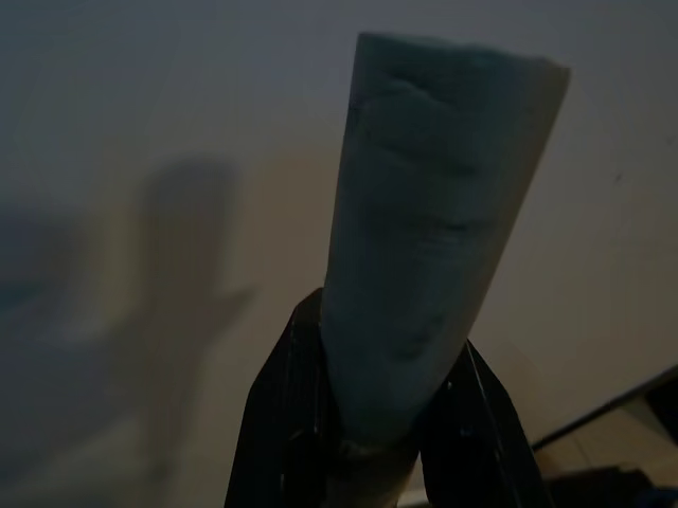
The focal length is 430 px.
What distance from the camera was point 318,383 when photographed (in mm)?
69

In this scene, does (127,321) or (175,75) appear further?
(127,321)

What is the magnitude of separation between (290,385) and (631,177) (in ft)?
0.859

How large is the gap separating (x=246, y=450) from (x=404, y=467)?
3.3cm

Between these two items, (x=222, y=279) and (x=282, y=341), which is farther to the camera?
(x=222, y=279)

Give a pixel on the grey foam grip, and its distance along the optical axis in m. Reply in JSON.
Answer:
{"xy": [424, 265], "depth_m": 0.058}

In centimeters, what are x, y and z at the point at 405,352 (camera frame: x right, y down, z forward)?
(0.9, 1.4, 6.3)

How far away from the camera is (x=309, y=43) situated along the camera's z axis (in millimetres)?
145

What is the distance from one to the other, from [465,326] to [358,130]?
3.3 centimetres

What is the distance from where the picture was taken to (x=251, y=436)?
0.064 metres

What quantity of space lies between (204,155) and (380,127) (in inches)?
5.00

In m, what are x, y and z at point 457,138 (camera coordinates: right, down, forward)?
(0.014, -0.014, 0.052)

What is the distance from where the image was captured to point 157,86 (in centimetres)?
14.3

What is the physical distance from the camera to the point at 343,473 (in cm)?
7.7

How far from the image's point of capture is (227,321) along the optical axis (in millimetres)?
249

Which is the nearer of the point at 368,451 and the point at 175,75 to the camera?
the point at 368,451

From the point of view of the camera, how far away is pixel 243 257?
213mm

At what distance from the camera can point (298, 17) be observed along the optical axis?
0.456ft
